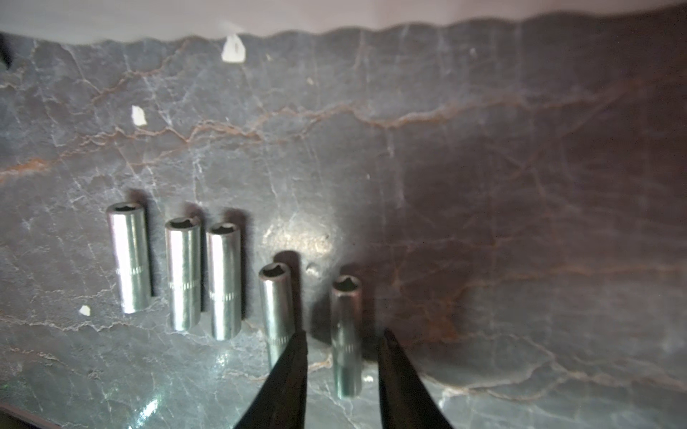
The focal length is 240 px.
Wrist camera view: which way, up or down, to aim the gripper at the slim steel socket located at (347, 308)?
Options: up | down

up

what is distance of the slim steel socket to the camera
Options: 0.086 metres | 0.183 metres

0.086 metres

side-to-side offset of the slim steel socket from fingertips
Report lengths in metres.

Right by 0.002 metres.

